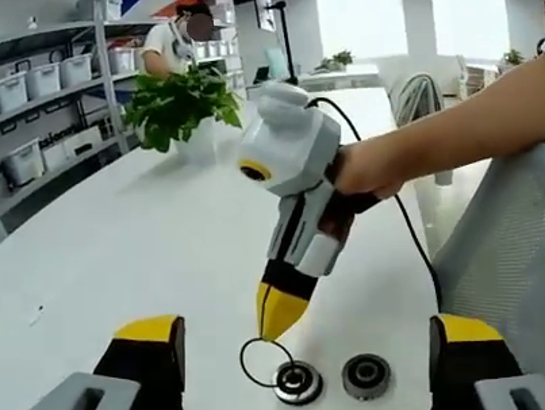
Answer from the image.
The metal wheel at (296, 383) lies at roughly 210 millimetres from the camera.
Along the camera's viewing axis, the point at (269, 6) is 1815 millimetres out.
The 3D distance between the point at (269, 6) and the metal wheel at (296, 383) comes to 2309 millimetres.
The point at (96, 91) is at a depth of 2367 millimetres.
